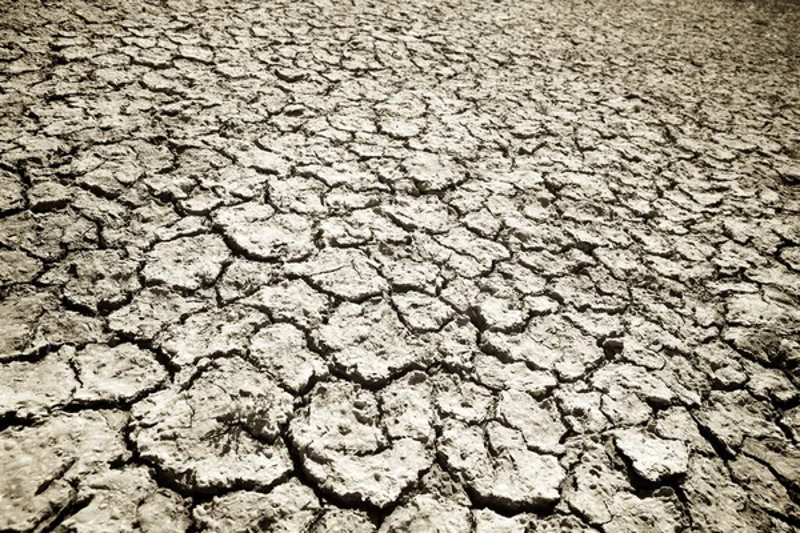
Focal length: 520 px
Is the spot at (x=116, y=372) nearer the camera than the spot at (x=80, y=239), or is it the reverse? That would be the spot at (x=116, y=372).
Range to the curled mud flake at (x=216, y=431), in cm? It's about 66.2 centimeters away.
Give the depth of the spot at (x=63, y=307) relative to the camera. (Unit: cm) It's about 75.1 centimeters away.
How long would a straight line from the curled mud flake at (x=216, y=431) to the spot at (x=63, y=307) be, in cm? Looks like 30.9 centimeters.
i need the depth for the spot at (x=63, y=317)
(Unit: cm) Its depth is about 73.9 centimeters.
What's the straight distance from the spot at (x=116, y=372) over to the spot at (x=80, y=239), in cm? The distance is about 27.6 centimeters.
